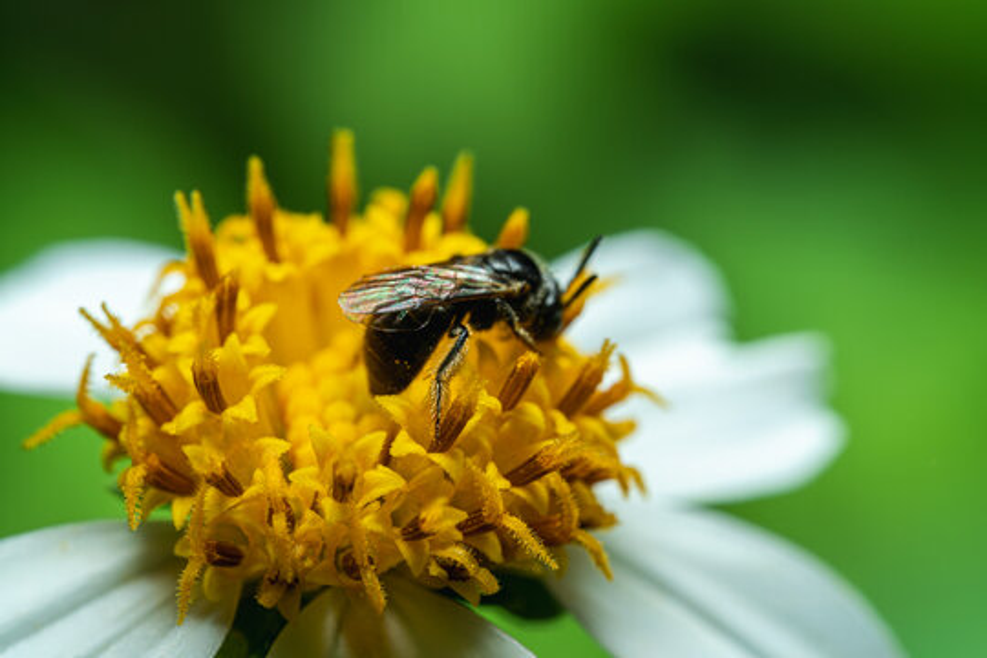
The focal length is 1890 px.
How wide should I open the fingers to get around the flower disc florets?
11 mm
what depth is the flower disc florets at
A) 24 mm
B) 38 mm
B)
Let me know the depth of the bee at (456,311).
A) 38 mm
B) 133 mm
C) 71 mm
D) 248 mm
A)
